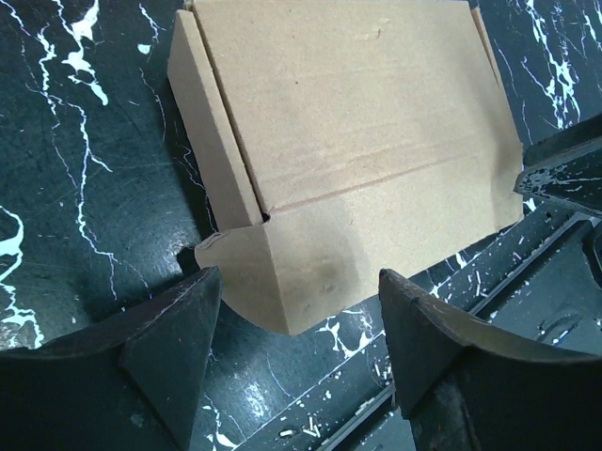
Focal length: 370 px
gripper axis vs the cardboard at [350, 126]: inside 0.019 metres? No.
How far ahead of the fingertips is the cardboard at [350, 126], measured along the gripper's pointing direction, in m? ~0.059 metres.
